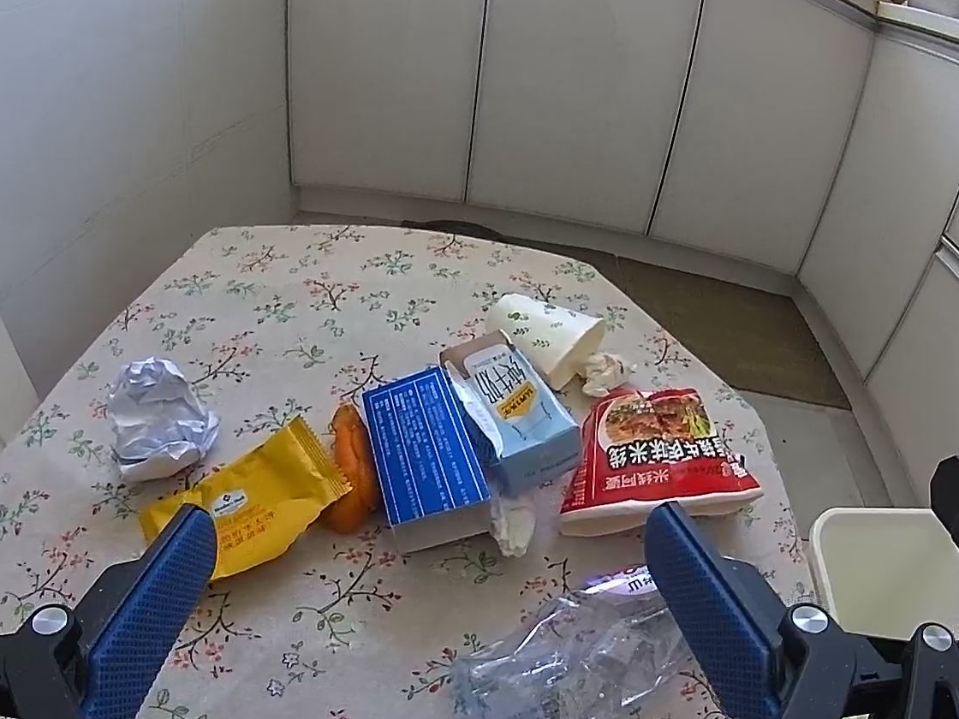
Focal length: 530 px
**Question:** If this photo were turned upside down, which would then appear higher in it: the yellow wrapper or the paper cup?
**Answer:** the yellow wrapper

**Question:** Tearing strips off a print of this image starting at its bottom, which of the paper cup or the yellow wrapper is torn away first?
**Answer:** the yellow wrapper

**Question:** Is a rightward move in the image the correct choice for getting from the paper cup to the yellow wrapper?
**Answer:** no

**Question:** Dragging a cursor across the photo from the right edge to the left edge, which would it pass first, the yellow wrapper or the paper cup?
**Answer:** the paper cup

